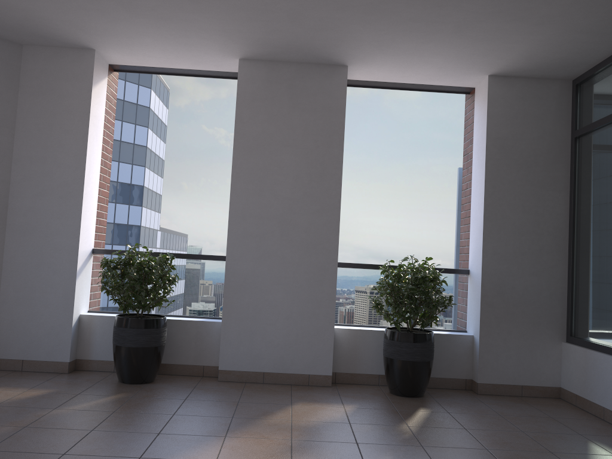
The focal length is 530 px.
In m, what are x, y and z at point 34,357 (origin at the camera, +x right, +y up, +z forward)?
(-2.36, -1.11, 4.62)

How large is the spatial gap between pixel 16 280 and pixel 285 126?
2.74 metres

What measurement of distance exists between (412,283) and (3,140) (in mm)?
3777

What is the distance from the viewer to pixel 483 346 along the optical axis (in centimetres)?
473

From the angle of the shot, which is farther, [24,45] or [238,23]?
[24,45]

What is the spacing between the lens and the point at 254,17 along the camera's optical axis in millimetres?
3999

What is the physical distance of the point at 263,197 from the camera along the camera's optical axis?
4765mm

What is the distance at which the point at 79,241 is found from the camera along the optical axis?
4696mm

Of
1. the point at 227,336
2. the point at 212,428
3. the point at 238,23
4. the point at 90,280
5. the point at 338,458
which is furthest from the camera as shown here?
the point at 90,280

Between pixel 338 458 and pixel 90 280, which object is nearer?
pixel 338 458

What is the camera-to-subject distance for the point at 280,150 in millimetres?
4797

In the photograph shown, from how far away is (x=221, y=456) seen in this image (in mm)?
2889

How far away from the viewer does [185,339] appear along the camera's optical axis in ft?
15.8

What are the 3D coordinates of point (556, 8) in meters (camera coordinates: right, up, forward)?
(1.71, 1.51, 3.61)

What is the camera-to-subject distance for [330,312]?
15.5 ft

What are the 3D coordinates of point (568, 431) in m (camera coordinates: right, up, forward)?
(1.84, -1.42, 3.73)

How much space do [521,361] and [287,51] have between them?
3.44m

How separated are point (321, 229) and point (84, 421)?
2.41m

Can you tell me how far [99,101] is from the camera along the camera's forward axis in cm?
497

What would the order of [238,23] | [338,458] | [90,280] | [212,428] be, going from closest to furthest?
[338,458] < [212,428] < [238,23] < [90,280]

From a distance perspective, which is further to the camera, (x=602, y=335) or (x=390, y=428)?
(x=602, y=335)

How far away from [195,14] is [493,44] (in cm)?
235

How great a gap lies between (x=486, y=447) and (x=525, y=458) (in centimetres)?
24
